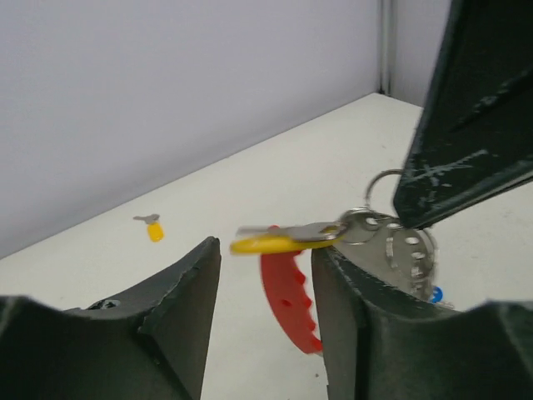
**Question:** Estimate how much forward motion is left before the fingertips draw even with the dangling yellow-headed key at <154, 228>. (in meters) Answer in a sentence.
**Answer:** The forward distance from the fingertips along the gripper's pointing direction to the dangling yellow-headed key at <154, 228> is 0.235 m.

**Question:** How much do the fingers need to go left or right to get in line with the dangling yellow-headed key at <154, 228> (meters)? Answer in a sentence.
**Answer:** Relative to the jaws, the side-to-side position of the dangling yellow-headed key at <154, 228> is 0.193 m to the left.

